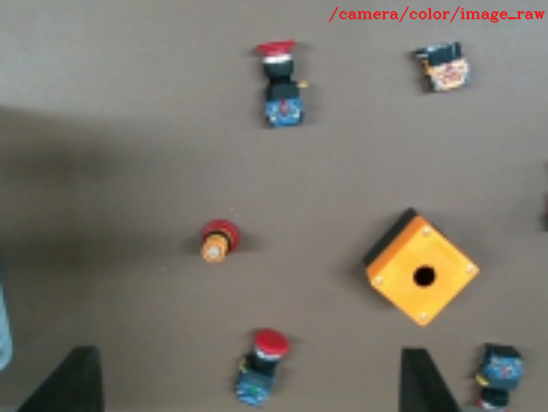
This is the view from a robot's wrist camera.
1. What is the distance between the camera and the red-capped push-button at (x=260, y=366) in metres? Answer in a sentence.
The scene depth at the red-capped push-button at (x=260, y=366) is 0.552 metres.
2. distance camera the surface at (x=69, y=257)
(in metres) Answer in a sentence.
From where the picture was taken, the surface at (x=69, y=257) is about 0.554 metres away.
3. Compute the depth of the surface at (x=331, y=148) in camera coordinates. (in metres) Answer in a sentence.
The surface at (x=331, y=148) appears at a camera distance of 0.511 metres.
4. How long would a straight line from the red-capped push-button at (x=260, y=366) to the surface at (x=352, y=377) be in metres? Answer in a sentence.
The actual distance between the red-capped push-button at (x=260, y=366) and the surface at (x=352, y=377) is close to 0.108 metres.
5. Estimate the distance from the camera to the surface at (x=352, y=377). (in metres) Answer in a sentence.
The surface at (x=352, y=377) has a depth from the camera of 0.577 metres.
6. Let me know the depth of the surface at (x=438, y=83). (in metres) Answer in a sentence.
The distance from the camera to the surface at (x=438, y=83) is 0.463 metres.
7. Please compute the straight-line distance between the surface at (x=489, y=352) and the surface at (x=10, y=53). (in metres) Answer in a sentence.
The 3D distance between the surface at (x=489, y=352) and the surface at (x=10, y=53) comes to 0.585 metres.
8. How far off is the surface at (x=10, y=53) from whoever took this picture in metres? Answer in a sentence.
The surface at (x=10, y=53) has a depth from the camera of 0.501 metres.
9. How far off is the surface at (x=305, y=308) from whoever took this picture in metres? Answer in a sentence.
In camera coordinates, the surface at (x=305, y=308) has a depth of 0.557 metres.
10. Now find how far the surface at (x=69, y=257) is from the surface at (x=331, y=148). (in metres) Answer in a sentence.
The real-world distance between the surface at (x=331, y=148) and the surface at (x=69, y=257) is approximately 0.303 metres.
